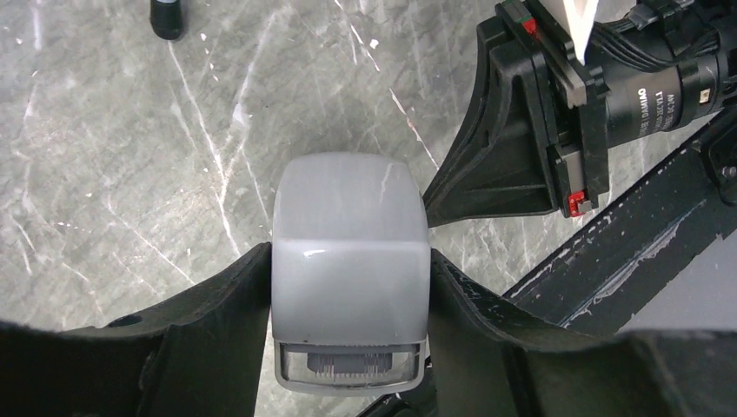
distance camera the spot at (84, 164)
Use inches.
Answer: 10.1 in.
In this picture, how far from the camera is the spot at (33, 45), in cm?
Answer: 24.2 cm.
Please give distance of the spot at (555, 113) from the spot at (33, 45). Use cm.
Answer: 31.8 cm.
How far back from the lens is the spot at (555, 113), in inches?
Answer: 6.6 in.
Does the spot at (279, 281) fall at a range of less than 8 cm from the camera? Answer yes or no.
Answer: No.
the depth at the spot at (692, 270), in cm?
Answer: 41.8 cm.
